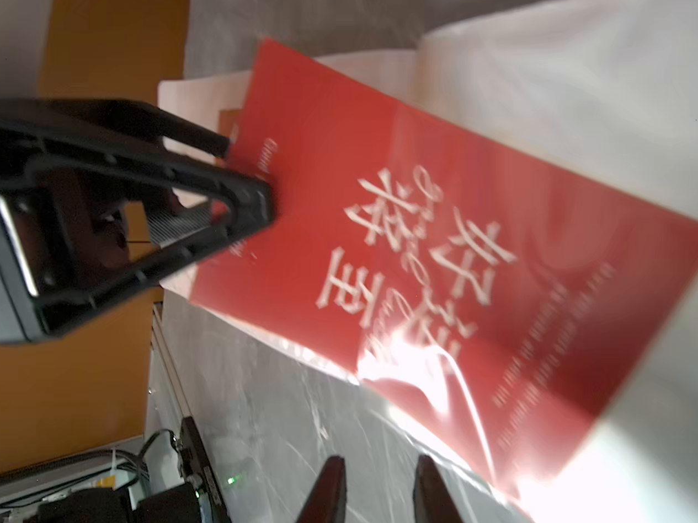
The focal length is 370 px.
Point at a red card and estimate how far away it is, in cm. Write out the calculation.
Position in the image: (431, 257)
Opposite edges: (383, 395), (491, 141)
Size in pixels = sqrt((491 - 383)^2 + (395 - 141)^2) = 276 px
True size: about 9.4 cm
Depth = focal length * true size / size in pixels = 370 * 9.4 / 276 = 12.6 cm
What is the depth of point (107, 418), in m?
0.651
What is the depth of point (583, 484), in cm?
10.7
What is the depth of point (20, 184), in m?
0.105
